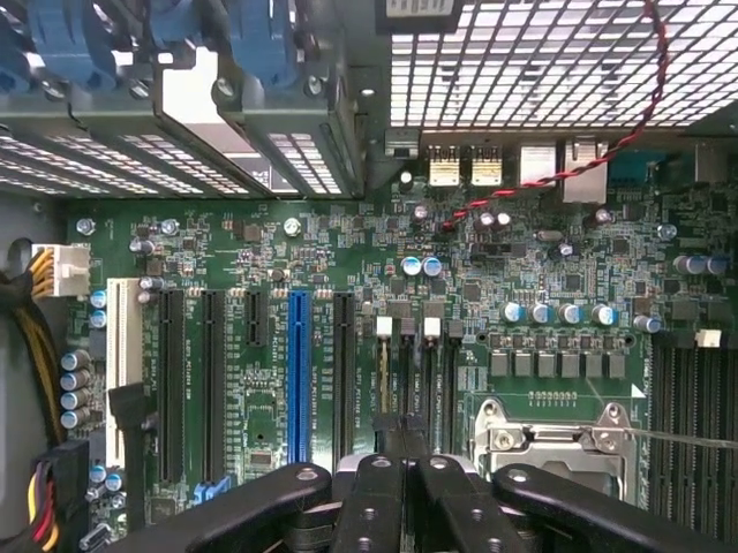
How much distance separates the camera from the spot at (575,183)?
17.8 cm
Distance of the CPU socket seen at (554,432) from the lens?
20.4 cm
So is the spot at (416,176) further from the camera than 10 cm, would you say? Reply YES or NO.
YES
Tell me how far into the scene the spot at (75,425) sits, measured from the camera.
21.0 cm
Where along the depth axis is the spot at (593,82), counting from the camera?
13.2 cm
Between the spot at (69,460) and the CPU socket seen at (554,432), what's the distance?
22.0 cm
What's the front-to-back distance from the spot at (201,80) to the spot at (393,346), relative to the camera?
10.3 cm
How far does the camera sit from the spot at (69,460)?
20.4 cm
